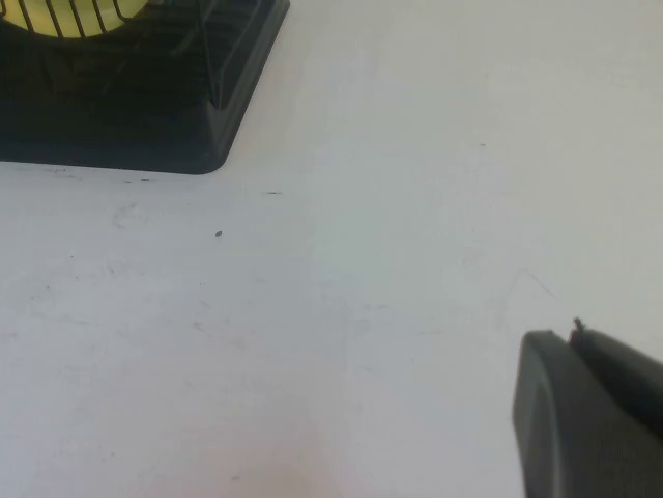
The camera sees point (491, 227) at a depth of 35.1 cm.
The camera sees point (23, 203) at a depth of 37.0 cm.
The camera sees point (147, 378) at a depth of 27.4 cm.
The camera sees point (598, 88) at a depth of 47.6 cm.
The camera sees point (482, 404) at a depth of 26.3 cm.
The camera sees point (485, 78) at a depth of 49.0 cm.
